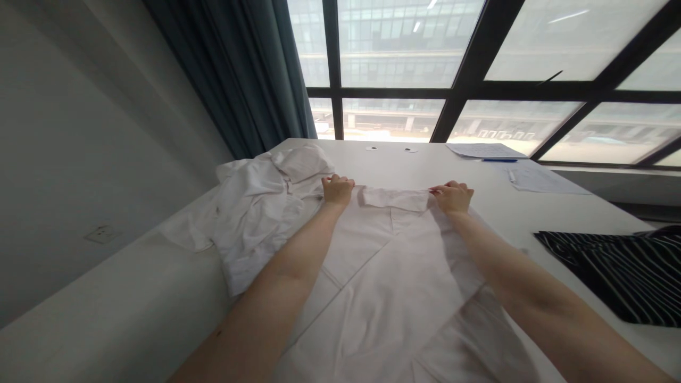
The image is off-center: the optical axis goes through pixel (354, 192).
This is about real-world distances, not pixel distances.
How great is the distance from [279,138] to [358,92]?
2.405 ft

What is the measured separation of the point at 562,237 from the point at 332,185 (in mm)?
528

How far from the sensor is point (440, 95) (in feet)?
3.645

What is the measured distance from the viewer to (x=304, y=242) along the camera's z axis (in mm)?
250

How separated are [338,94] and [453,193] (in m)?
1.170

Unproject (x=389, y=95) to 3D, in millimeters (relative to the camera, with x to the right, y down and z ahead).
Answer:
(265, -958, 1244)

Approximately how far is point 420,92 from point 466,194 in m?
1.167

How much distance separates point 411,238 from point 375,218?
102 millimetres

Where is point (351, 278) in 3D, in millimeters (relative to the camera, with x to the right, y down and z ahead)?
(-5, 208, 298)

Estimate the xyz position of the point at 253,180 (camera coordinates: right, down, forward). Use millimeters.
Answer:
(-261, -38, 431)

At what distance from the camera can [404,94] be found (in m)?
1.183

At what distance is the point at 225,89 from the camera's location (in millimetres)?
993

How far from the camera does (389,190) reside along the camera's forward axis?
476 millimetres

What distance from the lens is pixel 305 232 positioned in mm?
267

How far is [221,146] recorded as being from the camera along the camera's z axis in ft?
3.901

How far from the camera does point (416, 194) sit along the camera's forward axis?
1.532 ft

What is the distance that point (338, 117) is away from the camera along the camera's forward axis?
1.262m
